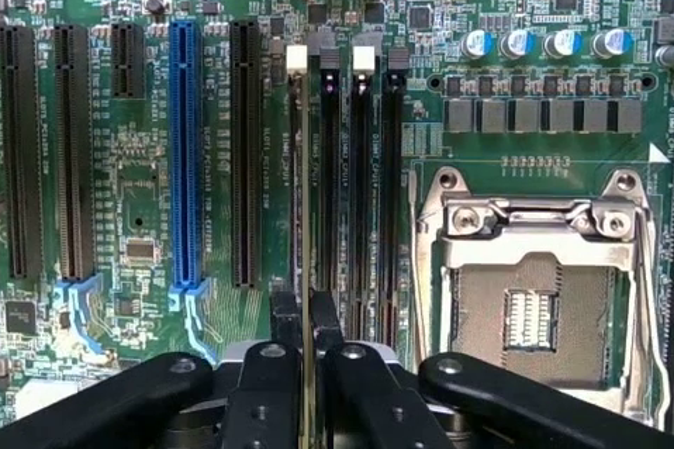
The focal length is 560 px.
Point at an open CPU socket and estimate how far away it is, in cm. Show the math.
Pixel: (532, 301)
Edge pixels: (415, 296), (654, 298)
Size in pixels = √((654 - 415)² + (298 - 296)²) = 239 px
Physical size ≈ 7.5 cm
Depth = focal length × physical size / size in pixels = 560 × 7.5 / 239 = 17.6 cm
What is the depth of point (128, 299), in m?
0.203
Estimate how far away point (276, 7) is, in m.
0.188
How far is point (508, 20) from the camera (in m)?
0.180
